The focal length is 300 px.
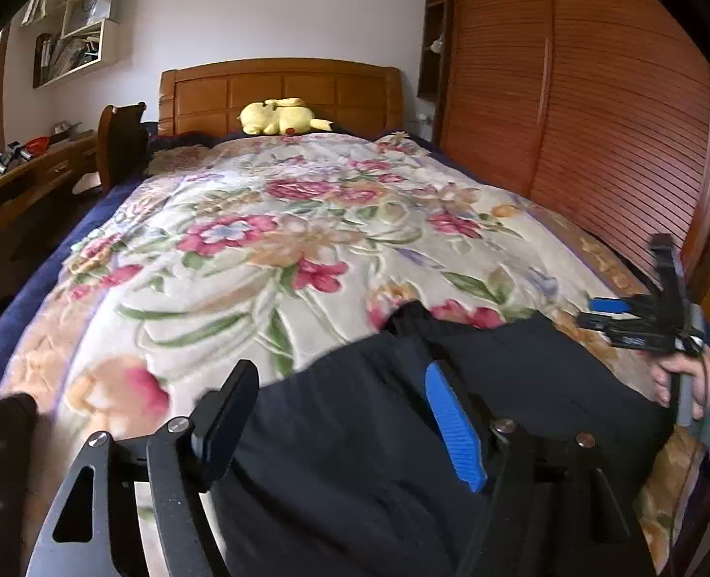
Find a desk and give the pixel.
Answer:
(19, 169)

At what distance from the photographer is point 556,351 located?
13.10 inches

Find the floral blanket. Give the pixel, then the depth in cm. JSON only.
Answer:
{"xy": [252, 237], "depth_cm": 54.2}

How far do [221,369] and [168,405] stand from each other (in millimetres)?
72

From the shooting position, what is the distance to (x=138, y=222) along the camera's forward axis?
0.590 meters

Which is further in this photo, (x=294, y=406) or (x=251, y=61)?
(x=251, y=61)

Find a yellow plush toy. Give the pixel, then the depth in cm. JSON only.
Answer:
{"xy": [279, 116], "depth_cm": 126.3}

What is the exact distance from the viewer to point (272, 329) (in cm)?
35.7

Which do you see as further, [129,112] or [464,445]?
[129,112]

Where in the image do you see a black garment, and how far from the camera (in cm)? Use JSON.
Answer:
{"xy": [349, 451], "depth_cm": 19.8}

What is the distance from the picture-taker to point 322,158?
1.163m

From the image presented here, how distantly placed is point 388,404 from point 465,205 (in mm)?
670

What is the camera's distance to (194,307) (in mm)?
371

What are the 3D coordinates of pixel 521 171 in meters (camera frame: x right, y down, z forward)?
(0.656, -0.456, 0.981)

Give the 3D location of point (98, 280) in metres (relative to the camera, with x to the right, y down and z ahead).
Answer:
(-0.457, -0.015, 0.391)

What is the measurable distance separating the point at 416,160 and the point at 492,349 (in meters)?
1.045

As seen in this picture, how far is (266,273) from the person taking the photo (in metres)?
0.454

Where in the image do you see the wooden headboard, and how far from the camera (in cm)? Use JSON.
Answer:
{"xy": [281, 91], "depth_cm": 134.4}

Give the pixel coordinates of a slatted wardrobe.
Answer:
[593,135]

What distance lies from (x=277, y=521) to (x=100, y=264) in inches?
22.37

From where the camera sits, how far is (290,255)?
1.650ft

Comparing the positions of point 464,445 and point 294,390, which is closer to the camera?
point 464,445

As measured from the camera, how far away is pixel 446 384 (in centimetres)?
9.8
